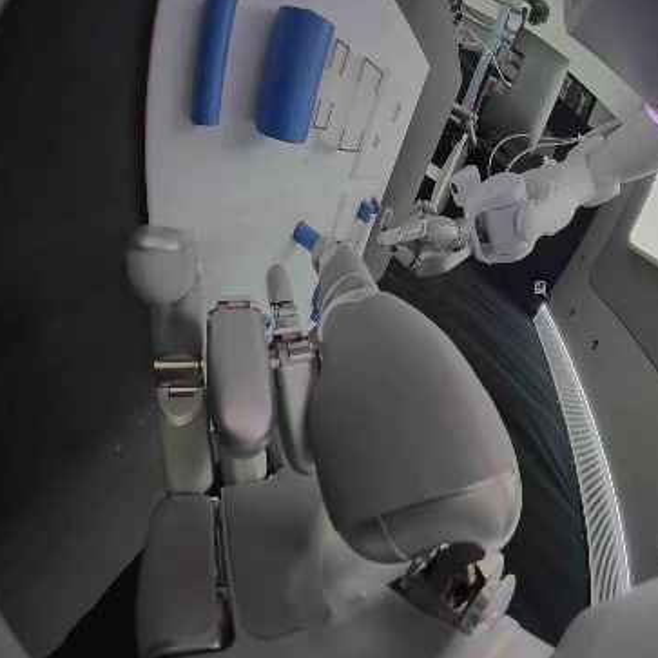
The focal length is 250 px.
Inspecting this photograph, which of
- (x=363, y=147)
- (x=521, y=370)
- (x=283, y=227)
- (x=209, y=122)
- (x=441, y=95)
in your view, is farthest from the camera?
(x=521, y=370)

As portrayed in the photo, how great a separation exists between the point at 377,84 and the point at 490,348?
225.0 centimetres

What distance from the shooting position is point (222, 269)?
0.155 metres

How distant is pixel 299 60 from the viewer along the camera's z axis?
0.094 meters

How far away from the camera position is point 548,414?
156.6 cm

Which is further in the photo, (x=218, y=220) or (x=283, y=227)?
(x=283, y=227)

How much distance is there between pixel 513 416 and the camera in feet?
5.032

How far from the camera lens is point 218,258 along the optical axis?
0.149 meters

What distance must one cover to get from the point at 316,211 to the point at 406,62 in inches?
7.46

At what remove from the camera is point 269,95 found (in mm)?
105

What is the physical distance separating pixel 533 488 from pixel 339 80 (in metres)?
2.063

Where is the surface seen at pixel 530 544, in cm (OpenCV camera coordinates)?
(121.6, 110.5, 96.6)

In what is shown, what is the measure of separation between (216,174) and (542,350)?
3122mm

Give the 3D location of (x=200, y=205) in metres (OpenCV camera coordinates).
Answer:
(-0.075, -0.056, 0.123)

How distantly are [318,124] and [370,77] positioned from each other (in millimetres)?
70

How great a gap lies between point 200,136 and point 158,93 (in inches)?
1.20

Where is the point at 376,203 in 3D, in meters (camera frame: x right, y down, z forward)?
(0.072, -0.155, 0.353)

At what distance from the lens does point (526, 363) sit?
1890 mm

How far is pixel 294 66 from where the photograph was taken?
9.5 centimetres

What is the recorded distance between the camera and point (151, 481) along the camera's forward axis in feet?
0.674

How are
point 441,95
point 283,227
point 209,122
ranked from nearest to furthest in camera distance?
1. point 209,122
2. point 283,227
3. point 441,95

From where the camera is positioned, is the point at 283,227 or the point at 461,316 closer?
the point at 283,227

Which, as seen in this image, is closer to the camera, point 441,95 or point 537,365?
point 441,95
